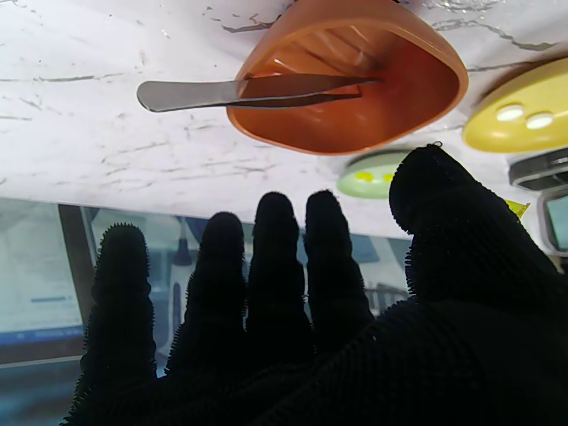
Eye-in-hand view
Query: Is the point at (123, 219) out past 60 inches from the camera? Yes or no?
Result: no
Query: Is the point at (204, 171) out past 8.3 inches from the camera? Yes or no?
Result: yes
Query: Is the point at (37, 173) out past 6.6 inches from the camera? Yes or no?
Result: yes
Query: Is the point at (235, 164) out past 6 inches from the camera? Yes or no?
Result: yes
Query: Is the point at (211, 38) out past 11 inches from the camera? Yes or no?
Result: no
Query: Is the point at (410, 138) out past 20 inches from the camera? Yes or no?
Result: no
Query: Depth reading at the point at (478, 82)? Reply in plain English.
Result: Looks like 7.4 inches.
